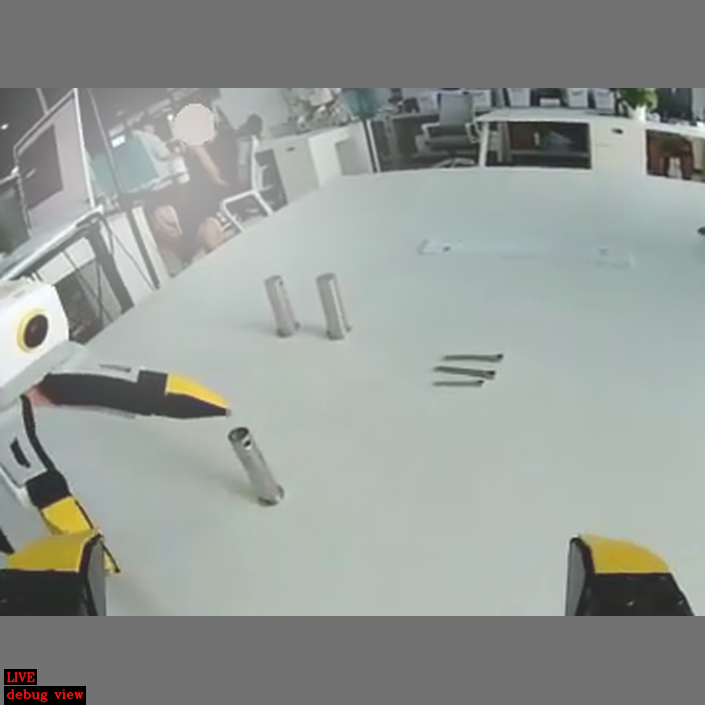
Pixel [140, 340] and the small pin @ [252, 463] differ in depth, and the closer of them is the small pin @ [252, 463].
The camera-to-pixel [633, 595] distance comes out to 2.6 in.
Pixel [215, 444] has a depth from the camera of 12.8 in.
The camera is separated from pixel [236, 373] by 16.0 in.
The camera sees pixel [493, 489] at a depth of 9.5 in.
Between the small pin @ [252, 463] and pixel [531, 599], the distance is 7.1 in.
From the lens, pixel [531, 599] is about 6.9 in away.
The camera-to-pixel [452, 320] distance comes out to 16.1 in.
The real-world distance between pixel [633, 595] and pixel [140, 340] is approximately 22.8 in.
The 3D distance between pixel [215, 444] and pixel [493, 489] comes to 8.6 in.
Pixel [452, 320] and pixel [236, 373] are 8.7 in apart.
